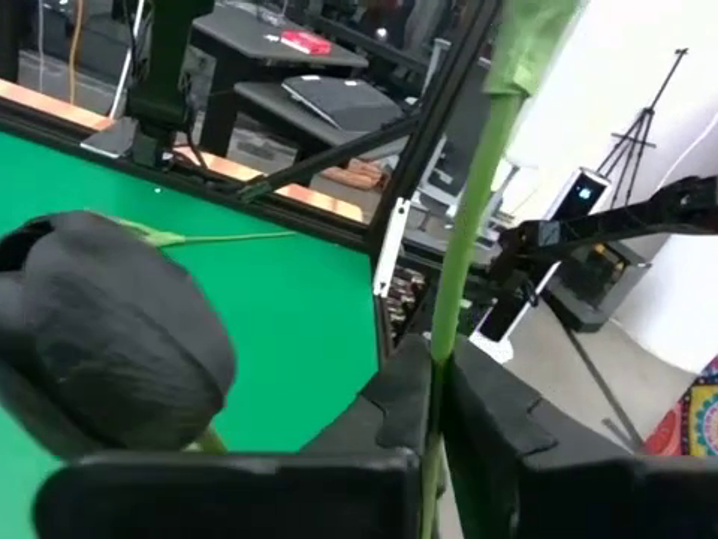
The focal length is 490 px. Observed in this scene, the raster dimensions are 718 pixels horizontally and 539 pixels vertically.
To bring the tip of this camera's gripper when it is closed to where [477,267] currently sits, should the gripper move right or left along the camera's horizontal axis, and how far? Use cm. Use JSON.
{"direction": "right", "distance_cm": 20.3}

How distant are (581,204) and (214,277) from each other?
1.64 metres

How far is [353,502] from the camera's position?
35 millimetres

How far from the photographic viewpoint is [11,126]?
0.68 metres

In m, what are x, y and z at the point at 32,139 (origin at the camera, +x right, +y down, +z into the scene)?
(-0.456, -0.181, 0.688)

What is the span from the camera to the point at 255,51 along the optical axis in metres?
1.03

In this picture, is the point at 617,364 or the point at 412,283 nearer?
the point at 412,283

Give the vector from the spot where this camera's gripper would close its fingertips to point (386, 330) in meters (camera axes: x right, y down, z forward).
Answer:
(0.024, 0.061, 0.540)

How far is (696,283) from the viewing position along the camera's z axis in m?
2.45

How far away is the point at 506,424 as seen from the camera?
6.4 centimetres

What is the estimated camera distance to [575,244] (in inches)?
28.09

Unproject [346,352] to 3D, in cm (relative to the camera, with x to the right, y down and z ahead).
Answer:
(-1.5, 9.9, 58.0)

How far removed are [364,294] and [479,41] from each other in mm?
374

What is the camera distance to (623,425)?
77.46 inches

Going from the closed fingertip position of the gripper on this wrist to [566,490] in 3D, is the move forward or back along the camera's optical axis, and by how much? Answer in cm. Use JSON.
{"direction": "back", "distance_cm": 6.7}

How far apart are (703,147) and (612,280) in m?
1.12

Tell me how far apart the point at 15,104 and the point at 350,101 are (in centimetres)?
69.1

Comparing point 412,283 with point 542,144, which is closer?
point 412,283

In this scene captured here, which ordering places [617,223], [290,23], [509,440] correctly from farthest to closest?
[290,23] > [617,223] > [509,440]

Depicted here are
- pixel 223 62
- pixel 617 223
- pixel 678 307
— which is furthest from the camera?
pixel 678 307

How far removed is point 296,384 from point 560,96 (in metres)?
2.85

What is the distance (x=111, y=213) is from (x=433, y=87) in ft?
1.50

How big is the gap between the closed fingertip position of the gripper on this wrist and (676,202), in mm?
540

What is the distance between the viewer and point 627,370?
2397 millimetres

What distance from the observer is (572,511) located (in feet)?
0.13

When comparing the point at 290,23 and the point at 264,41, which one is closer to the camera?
the point at 264,41

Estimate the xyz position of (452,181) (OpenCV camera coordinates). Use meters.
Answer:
(0.403, -0.376, 2.078)
